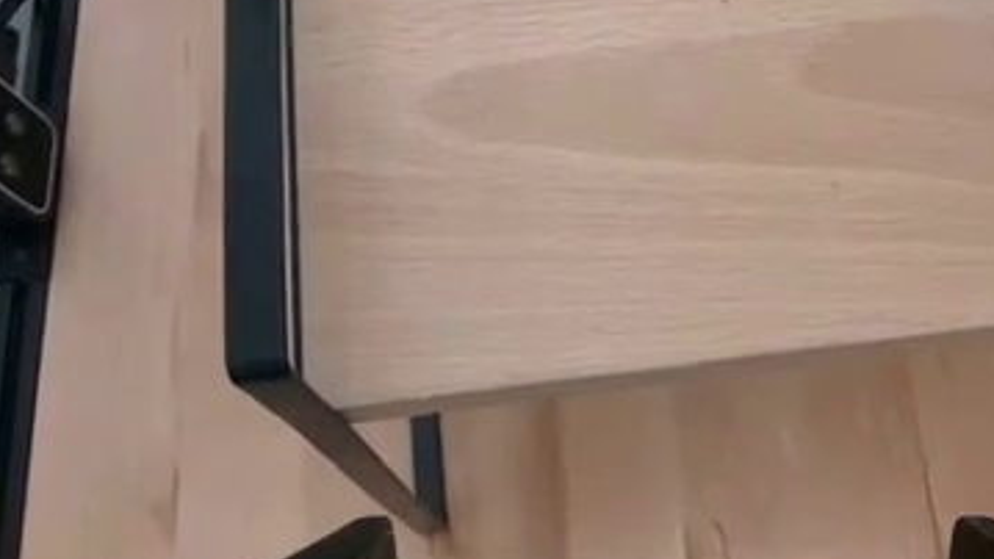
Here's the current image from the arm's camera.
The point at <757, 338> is 146 millimetres above the table.
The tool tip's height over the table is 214 millimetres.
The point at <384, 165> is 147 millimetres above the table.
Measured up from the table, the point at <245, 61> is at 178 millimetres.
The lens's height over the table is 324 millimetres.
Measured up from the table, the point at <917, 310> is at 146 millimetres.
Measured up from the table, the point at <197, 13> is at 0 millimetres.
